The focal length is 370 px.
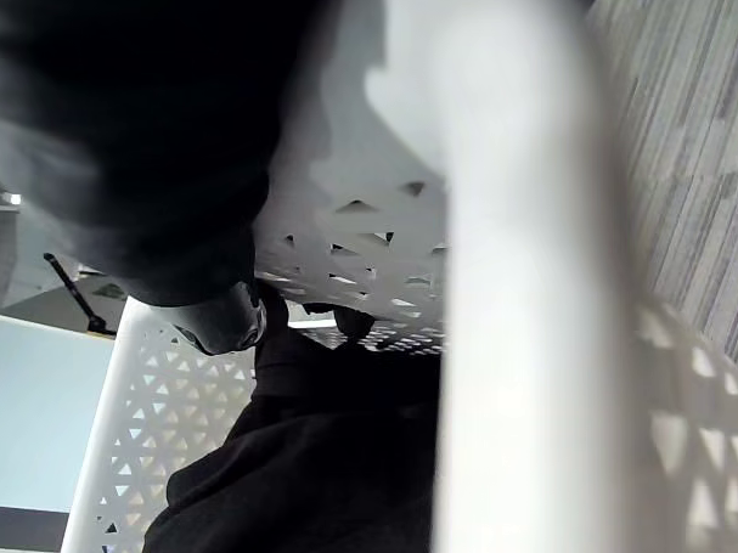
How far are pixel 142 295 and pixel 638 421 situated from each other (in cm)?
9.0

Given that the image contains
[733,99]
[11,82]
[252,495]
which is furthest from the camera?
[733,99]

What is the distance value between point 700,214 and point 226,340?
78.7cm

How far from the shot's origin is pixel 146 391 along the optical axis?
0.213 m

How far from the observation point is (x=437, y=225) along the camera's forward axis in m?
0.068

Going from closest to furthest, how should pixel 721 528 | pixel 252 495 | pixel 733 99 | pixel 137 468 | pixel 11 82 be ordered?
pixel 11 82, pixel 721 528, pixel 252 495, pixel 137 468, pixel 733 99

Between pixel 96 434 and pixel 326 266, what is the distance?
20.2 centimetres

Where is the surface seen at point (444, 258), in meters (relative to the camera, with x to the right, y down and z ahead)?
(0.016, -0.004, 0.076)

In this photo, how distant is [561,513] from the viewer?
0.167ft

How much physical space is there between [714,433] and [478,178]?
8.7cm

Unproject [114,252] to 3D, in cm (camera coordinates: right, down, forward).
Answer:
(-3.8, -0.4, 5.5)

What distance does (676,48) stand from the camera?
699 millimetres

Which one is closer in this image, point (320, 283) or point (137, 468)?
point (320, 283)

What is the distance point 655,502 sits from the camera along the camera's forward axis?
66mm

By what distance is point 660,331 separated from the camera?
70 millimetres

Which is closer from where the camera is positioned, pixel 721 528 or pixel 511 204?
pixel 511 204

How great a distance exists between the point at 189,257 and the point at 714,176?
818 mm

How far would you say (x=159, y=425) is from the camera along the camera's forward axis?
0.216m

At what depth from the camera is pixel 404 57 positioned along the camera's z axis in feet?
0.159

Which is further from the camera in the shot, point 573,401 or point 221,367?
point 221,367

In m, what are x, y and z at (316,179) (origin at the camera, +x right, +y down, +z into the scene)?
(-0.010, -0.018, 0.068)

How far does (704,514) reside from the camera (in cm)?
7.8

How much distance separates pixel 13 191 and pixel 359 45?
50 millimetres
